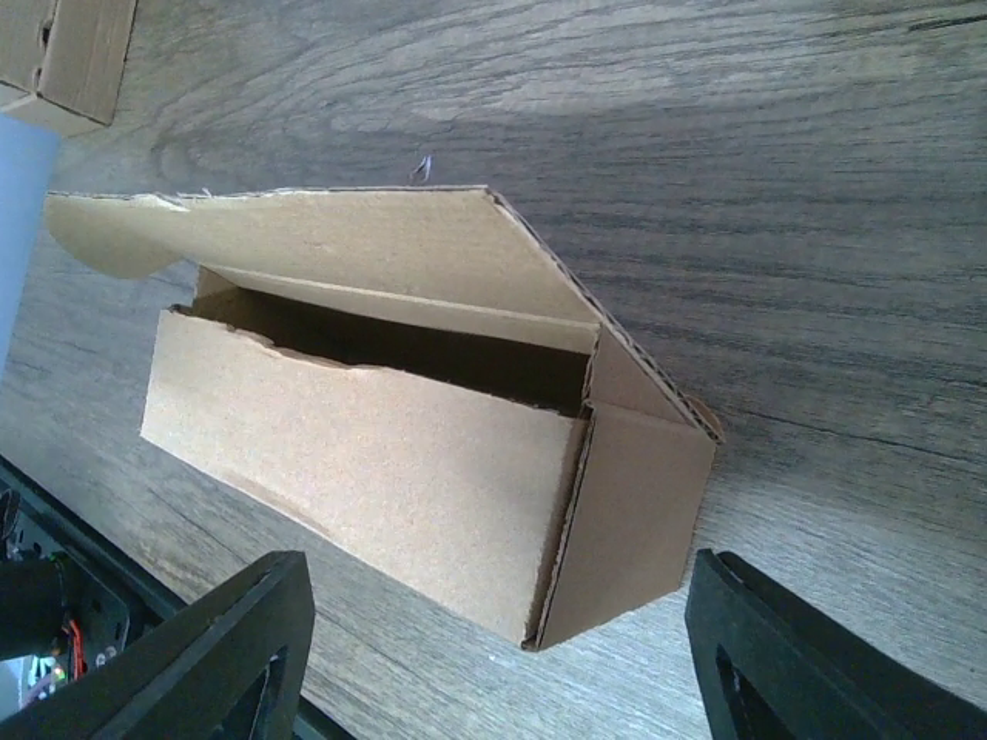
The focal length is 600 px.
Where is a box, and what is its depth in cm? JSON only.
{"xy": [296, 369], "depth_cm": 17.2}
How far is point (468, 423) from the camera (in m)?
0.14
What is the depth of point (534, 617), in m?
0.12
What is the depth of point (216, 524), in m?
0.34
